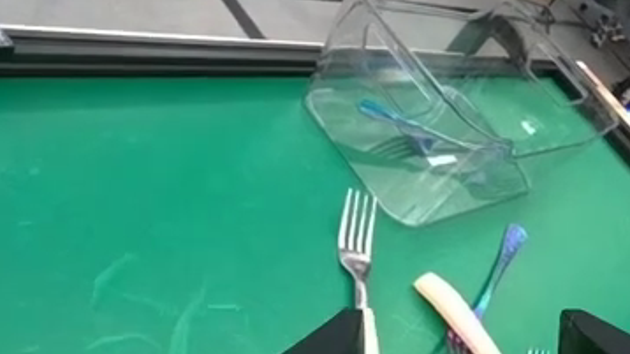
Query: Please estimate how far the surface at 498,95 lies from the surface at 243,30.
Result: roughly 159 cm
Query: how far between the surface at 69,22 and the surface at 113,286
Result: roughly 163 cm
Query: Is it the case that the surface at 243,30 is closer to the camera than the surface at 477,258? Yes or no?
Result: no
